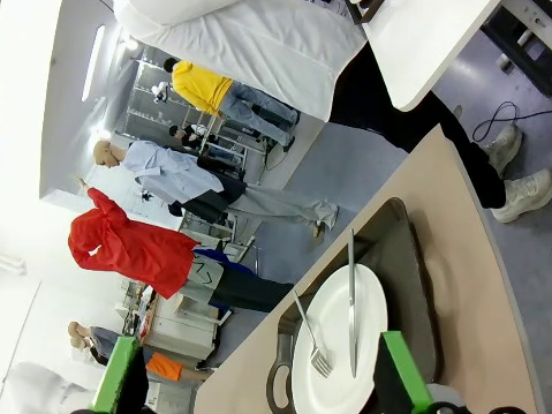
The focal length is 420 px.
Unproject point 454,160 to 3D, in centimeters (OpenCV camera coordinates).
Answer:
(23.7, -6.3, 51.9)

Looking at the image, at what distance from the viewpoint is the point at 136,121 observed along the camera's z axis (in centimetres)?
563.4

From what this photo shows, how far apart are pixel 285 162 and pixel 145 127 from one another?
243.2 centimetres

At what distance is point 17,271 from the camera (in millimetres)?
4459

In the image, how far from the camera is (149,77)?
5.49 metres

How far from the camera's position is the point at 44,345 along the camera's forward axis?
4.17 meters

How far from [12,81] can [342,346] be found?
4285 mm

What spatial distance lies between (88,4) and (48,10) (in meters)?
0.49

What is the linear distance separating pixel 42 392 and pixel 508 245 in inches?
59.88

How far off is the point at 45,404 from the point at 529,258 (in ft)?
4.86

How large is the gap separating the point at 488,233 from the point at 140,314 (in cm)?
457.6

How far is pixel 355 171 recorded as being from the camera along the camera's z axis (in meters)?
2.79

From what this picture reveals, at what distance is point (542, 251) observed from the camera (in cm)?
122.6

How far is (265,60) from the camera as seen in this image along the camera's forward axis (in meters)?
0.99

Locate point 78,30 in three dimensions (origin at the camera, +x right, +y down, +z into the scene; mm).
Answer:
(-1934, -1778, 3571)

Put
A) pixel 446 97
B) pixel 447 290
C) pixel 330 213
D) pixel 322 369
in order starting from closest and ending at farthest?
pixel 447 290
pixel 322 369
pixel 446 97
pixel 330 213

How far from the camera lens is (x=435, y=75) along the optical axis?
65.4cm

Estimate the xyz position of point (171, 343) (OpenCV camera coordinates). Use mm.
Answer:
(-1171, 1509, 4381)

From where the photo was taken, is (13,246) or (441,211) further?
(13,246)

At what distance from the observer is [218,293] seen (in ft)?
8.76

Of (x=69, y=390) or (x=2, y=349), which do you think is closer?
(x=69, y=390)

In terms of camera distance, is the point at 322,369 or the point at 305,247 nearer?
the point at 322,369

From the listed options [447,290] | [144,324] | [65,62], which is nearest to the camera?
[447,290]
